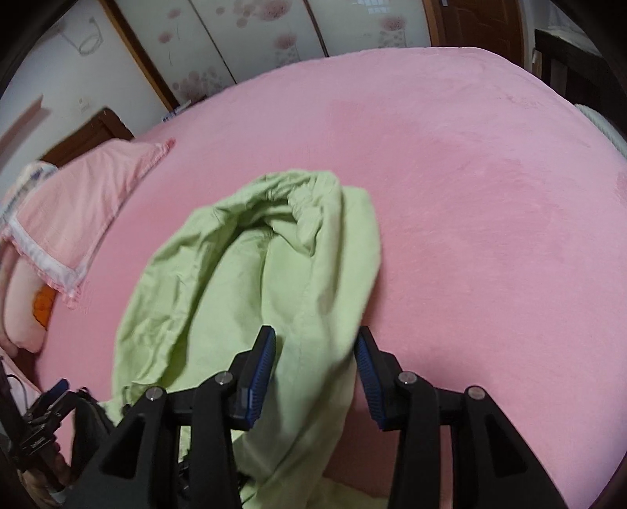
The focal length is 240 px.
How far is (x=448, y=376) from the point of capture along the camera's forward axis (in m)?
0.12

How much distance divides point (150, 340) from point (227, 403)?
16.1 cm

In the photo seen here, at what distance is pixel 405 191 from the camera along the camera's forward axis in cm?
19.8

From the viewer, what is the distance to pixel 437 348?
0.13 meters

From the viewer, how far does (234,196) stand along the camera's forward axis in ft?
0.60

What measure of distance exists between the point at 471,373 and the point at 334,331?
0.300 feet

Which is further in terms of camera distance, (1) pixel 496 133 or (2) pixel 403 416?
(1) pixel 496 133

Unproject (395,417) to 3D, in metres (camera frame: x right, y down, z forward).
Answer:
(0.026, 0.047, 0.063)

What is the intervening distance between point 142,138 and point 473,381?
168.9 centimetres

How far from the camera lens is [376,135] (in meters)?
0.26

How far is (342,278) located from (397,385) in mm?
62

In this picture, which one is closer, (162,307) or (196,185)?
(162,307)

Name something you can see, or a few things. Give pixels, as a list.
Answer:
- frilled pink pillow (78, 207)

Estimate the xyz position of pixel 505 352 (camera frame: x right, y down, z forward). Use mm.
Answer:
(119, 52, 107)

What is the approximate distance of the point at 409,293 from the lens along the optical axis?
15.1cm

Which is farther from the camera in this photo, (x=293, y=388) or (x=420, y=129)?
(x=420, y=129)

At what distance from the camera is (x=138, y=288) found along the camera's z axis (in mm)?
195

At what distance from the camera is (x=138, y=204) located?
1.451 feet
